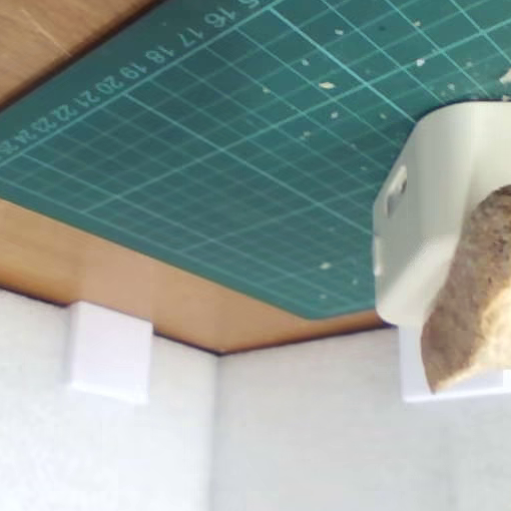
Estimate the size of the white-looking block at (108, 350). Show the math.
Physical size ≈ 6.2 cm
Opposite edges: (105, 396), (111, 310)
Apparent size = √((111 - 105)² + (396 - 310)²) = 86 px
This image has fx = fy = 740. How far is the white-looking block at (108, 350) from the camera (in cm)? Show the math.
Distance = focal length × physical size / apparent size = 740 × 6.2 / 86 = 53.3 cm
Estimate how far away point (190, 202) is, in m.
0.360
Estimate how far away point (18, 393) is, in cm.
48.7
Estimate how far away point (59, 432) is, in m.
0.504
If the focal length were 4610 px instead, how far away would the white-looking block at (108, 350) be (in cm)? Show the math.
Distance = focal length × physical size / apparent size = 4610 × 6.2 / 86 = 332.3 cm
